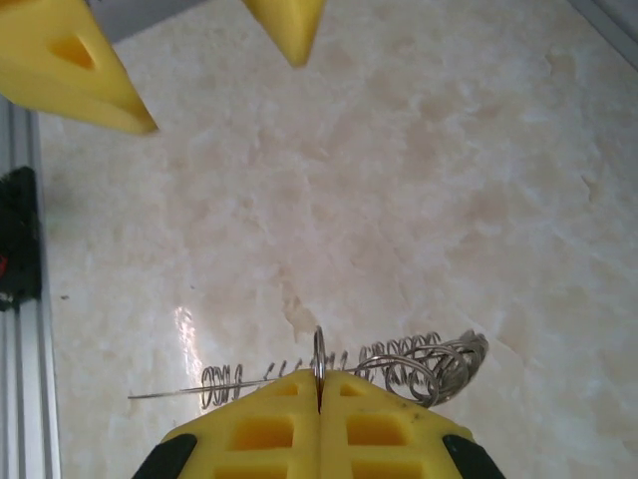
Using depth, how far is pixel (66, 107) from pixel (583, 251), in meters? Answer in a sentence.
As the crow flies, pixel (66, 107) to pixel (583, 251) is 0.408 m.

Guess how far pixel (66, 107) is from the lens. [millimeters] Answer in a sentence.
Pixel (66, 107) has a depth from the camera of 77 mm.

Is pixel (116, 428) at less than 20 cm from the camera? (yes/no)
no

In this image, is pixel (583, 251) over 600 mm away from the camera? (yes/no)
no

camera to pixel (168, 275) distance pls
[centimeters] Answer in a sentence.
From the lens, pixel (168, 275) is about 43.9 cm away.

